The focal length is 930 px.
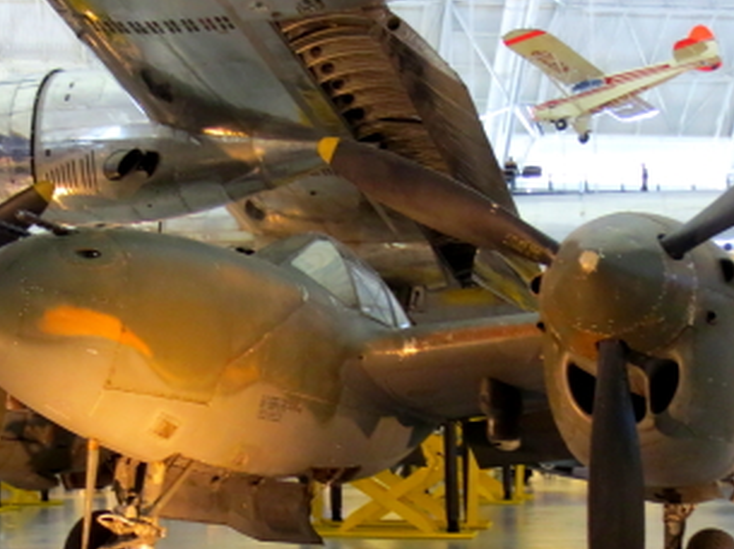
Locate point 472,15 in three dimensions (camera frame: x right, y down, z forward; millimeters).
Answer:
(3965, -9880, 37432)

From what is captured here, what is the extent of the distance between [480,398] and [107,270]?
2749mm

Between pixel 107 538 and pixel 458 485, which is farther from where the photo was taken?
pixel 458 485

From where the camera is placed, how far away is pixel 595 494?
4.47 meters

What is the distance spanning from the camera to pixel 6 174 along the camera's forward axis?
831 centimetres

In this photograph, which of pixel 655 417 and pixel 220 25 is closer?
pixel 655 417

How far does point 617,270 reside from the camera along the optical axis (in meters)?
4.58

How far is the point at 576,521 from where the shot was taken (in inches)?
672

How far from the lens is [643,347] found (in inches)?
188

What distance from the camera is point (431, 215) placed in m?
5.35

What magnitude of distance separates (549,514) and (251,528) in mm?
12626

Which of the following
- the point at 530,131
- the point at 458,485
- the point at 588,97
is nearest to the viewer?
the point at 458,485

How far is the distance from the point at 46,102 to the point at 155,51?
1.84m

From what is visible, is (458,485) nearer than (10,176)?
No

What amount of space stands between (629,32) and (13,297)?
3687 centimetres

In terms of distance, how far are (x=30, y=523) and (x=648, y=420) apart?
13.8 metres

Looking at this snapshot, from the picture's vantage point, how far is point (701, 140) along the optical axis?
139 feet

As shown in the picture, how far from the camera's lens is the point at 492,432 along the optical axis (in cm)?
677

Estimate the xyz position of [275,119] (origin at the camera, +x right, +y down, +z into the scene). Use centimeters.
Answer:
(-74, -122, 751)

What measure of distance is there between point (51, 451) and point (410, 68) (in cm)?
465

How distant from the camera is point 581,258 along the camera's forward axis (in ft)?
15.1

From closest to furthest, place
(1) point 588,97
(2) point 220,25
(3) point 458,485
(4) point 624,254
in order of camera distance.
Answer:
(4) point 624,254
(2) point 220,25
(3) point 458,485
(1) point 588,97

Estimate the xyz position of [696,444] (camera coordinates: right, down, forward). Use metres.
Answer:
(1.71, 0.90, 5.00)
